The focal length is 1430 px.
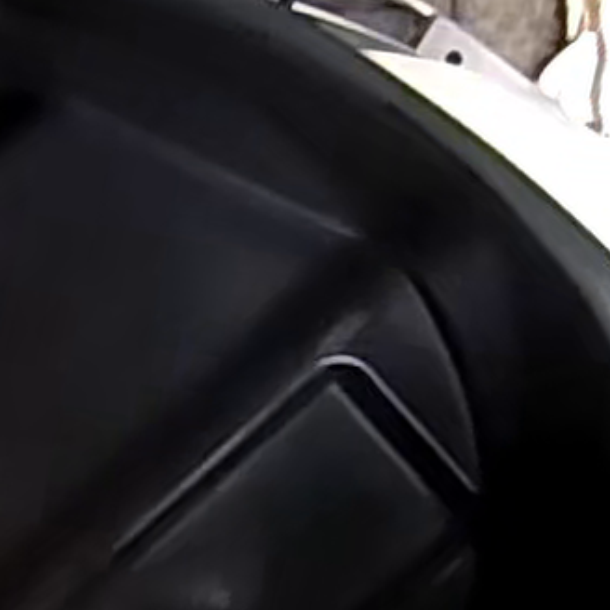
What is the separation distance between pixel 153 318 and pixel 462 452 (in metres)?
0.137

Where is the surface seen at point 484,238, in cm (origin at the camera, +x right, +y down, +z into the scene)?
(7.3, -2.7, 59.5)

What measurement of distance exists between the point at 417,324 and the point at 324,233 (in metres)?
0.053

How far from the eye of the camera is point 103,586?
58.5cm

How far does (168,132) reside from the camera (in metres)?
0.624

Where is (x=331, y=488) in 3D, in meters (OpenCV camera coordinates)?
(0.010, 0.074, 0.589)

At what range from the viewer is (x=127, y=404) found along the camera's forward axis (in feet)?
1.937

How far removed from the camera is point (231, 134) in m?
0.611

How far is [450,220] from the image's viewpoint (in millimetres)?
593

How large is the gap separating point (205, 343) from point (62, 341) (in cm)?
6.3

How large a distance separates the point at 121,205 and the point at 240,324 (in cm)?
7.9

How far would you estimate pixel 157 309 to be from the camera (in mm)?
602

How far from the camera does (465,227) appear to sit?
0.594 meters

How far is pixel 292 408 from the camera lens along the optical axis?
0.593 m

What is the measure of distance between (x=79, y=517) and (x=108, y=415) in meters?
0.043

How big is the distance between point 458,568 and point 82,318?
0.183 m

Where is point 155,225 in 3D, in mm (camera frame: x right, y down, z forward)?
(-65, -34, 614)

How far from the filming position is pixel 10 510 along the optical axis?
1.904 feet
